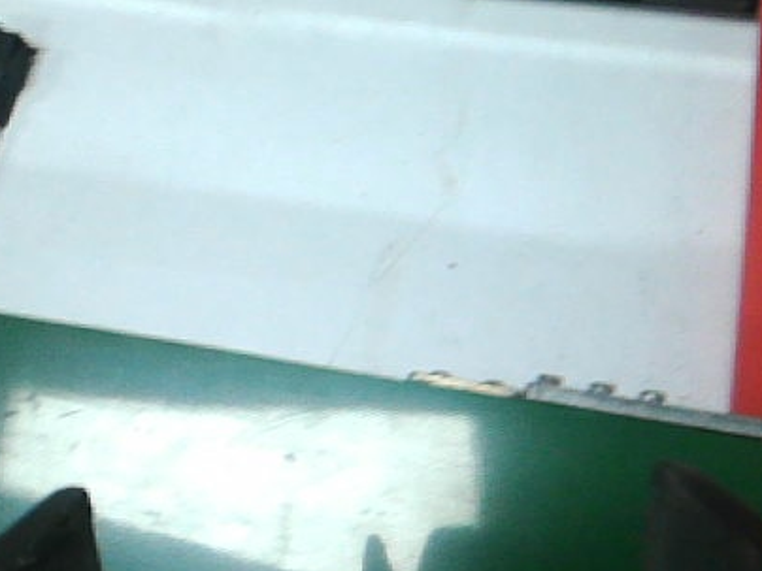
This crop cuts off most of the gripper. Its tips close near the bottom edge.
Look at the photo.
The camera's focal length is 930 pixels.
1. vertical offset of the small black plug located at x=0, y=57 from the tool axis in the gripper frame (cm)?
2.9 up
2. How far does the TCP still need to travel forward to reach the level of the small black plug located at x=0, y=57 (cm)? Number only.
28.5
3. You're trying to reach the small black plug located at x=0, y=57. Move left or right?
left
